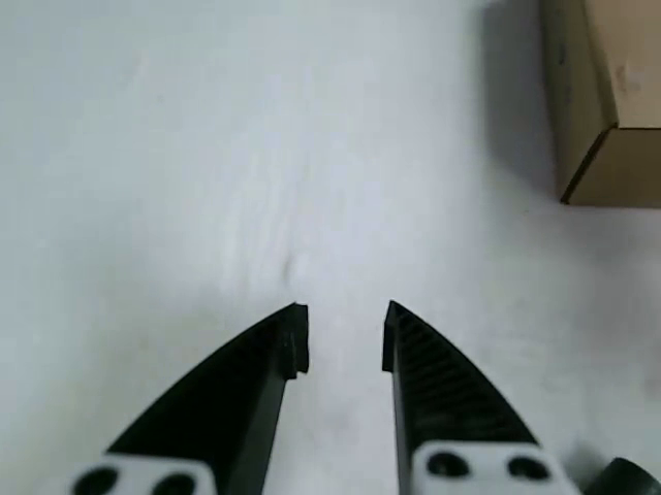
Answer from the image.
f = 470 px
> What depth does the camera see the spot at pixel (270, 368) at?
[1] 21.6 cm
[2] 2.6 cm
[3] 10.6 cm
[4] 5.2 cm
3
> Quick one: the spot at pixel (498, 151) nearer the lens than the spot at pixel (428, 407)?
[1] Yes
[2] No
2
> Do you think the spot at pixel (34, 161) or the spot at pixel (526, 444) is closer to the camera?
[1] the spot at pixel (526, 444)
[2] the spot at pixel (34, 161)
1
> Would the spot at pixel (341, 331) be more than 9 cm from the camera in this shot?
[1] No
[2] Yes
2
